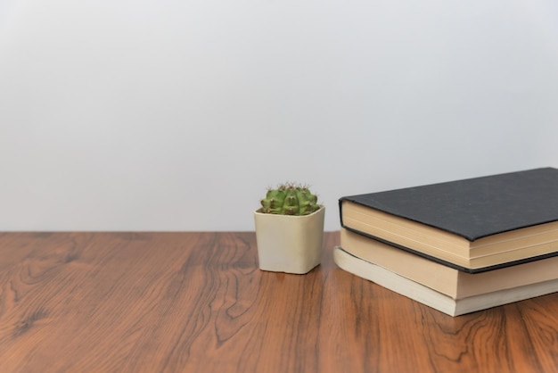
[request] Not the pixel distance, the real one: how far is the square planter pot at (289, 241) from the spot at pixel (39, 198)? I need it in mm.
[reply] 353 mm.
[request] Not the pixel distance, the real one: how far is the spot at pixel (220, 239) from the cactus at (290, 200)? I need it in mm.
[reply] 179 mm.
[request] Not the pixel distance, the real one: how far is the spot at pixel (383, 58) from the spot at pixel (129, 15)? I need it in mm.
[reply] 290 mm.
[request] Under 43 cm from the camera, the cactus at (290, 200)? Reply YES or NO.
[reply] NO.
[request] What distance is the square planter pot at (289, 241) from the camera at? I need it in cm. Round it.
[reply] 104 cm.
